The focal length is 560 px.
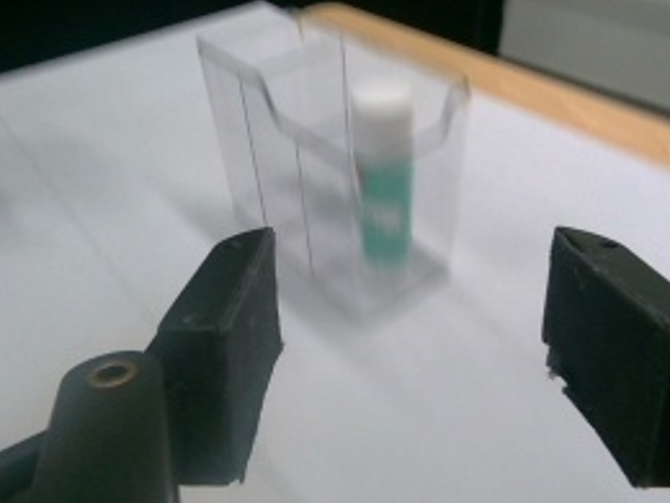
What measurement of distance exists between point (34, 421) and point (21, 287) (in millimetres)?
89

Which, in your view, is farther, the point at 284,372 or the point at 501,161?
the point at 501,161

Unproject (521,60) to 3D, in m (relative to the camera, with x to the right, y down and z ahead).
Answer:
(0.624, -0.636, 1.821)

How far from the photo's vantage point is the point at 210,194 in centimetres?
35.1

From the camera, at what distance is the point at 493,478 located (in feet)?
0.663

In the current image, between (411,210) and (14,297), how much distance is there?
20.6 cm

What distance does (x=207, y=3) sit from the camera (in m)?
1.069

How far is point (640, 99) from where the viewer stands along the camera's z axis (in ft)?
5.206

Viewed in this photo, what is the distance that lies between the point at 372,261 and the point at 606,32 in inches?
65.26

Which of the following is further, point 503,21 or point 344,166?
point 503,21

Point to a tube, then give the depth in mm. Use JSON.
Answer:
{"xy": [385, 174], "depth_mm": 213}

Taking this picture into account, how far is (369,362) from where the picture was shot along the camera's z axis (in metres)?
0.245

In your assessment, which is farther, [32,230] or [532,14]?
[532,14]

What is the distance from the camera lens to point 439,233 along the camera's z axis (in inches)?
10.09

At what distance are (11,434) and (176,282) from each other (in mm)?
96

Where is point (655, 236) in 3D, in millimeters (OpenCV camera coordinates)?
(173, -8, 292)

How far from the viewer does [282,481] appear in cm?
20.8

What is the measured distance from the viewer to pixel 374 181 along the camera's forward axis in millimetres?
213
